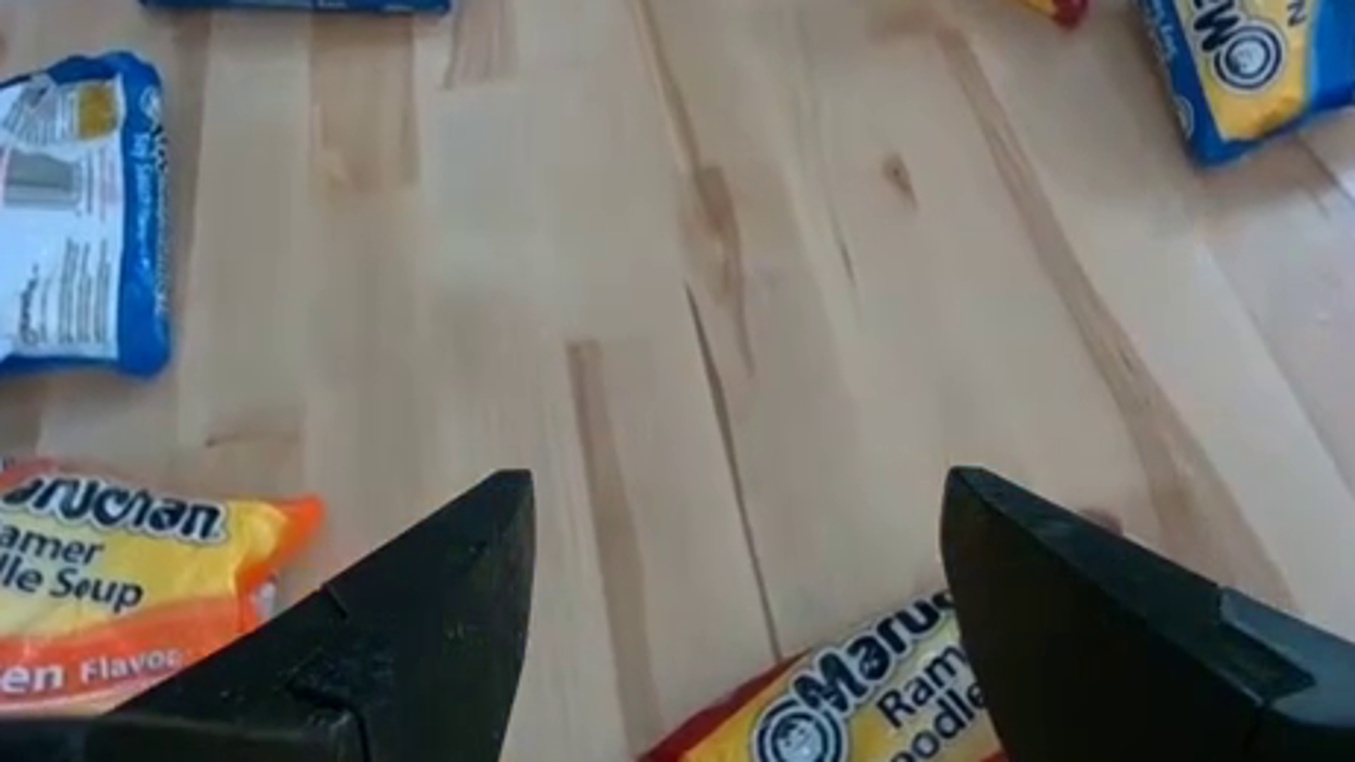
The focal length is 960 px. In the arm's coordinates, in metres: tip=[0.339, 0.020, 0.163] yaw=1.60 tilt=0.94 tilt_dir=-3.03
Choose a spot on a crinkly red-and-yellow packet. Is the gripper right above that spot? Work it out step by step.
Crinkly red-and-yellow packet: at (54, 581)
Spot straight below the gripper: (782, 759)
Error right in the image ≈ -0.191 m
Error up in the image ≈ 0.043 m
Image right, in the arm's axes = (cos(yaw), sin(yaw)) = (cos(1.60), sin(1.60)) = (-0.029, 1.000)
Image up, in the arm's axes = (-sin(yaw), cos(yaw)) = (-1.000, -0.029)
Move = error right · image right + error up · image up = -0.191 · (-0.029, 1.000) + 0.043 · (-1.000, -0.029) = (-0.037, -0.192) m
Goal = tip + move = (0.339, 0.020) + (-0.037, -0.192) = (0.302, -0.172) m
Length of the move = √((-0.037)² + (-0.192)²) = 0.196 m
Lined up (within 0.02 m)? 0.196 ≥ 0.02, so no
